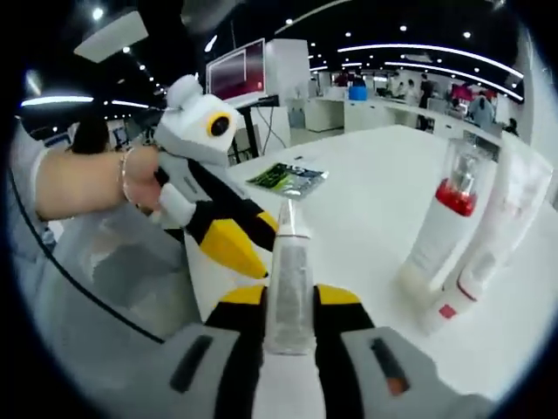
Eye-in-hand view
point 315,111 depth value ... 11.1ft
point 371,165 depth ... 1.4ft
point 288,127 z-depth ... 6.9ft
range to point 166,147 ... 0.4ft
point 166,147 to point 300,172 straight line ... 1.1ft
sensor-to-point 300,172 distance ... 1.4ft
